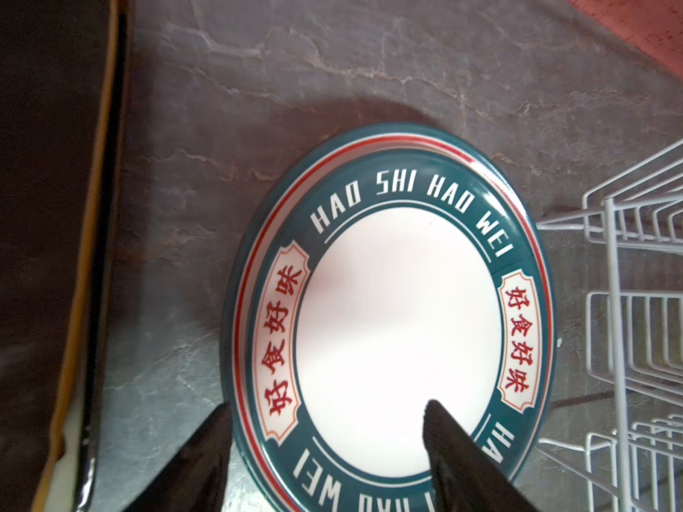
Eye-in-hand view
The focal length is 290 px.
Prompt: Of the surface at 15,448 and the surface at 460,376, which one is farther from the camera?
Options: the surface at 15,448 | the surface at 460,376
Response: the surface at 460,376

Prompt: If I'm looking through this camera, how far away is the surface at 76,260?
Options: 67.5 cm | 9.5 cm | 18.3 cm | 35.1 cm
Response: 9.5 cm

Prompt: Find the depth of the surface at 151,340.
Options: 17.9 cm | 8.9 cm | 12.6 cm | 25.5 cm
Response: 12.6 cm

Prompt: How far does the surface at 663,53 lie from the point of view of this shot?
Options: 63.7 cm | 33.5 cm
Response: 33.5 cm

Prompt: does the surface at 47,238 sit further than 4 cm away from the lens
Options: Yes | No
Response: Yes

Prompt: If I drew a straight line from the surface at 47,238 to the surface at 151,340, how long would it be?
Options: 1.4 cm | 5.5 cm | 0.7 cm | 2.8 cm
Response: 5.5 cm

